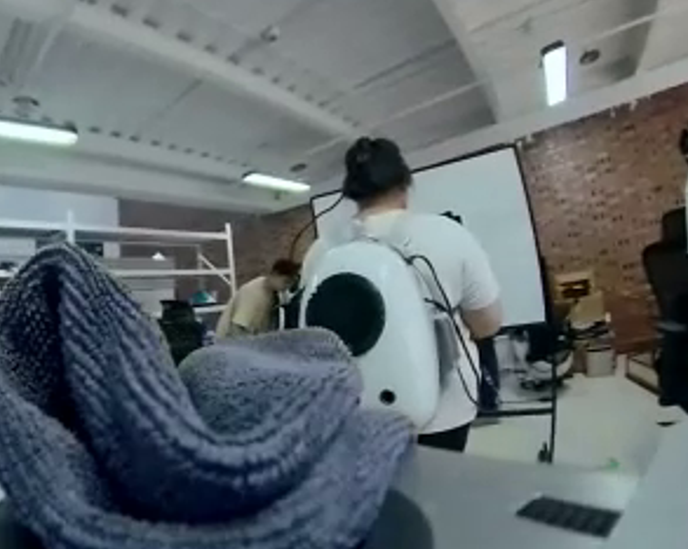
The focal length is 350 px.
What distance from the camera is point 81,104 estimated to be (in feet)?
7.242

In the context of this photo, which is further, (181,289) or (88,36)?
(181,289)

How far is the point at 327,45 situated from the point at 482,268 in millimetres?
2374

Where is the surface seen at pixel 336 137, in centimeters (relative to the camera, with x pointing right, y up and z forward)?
(-1.5, 155.1, 398.6)

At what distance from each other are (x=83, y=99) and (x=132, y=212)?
1743 millimetres

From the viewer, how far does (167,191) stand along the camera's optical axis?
148.39 inches

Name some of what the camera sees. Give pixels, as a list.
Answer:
- cloth (177,437)

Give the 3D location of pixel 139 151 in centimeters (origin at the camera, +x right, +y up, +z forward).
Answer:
(-211.6, 134.4, 320.2)

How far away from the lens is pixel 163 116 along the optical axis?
112.05 inches

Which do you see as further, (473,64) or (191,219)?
(191,219)

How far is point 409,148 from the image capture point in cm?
536.2

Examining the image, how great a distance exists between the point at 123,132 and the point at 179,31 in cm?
156.9

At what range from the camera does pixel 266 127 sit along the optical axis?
3.673m

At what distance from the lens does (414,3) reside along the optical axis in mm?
2251

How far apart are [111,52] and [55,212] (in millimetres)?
2319

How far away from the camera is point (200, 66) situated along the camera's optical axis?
2096mm

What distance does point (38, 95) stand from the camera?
1.866m
